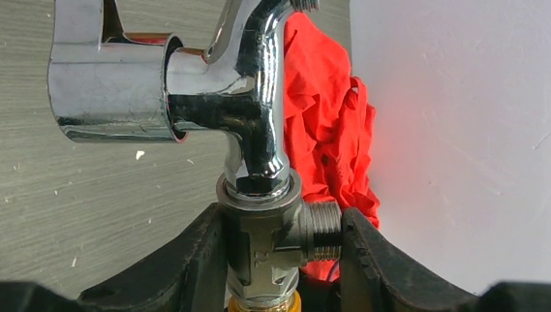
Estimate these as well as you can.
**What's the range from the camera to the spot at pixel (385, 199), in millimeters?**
In this image, the depth of the spot at pixel (385, 199) is roughly 823 millimeters.

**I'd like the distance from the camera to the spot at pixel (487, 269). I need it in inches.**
Measured from the camera, the spot at pixel (487, 269) is 29.1 inches away.

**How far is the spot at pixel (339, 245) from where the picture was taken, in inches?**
The camera sees the spot at pixel (339, 245) at a depth of 4.8 inches.

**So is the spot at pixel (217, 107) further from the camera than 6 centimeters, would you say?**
Yes.

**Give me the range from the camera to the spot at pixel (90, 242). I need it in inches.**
The distance between the lens and the spot at pixel (90, 242) is 13.4 inches.

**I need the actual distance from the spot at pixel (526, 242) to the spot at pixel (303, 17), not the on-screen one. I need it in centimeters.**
As the crow flies, the spot at pixel (526, 242) to the spot at pixel (303, 17) is 53.1 centimeters.

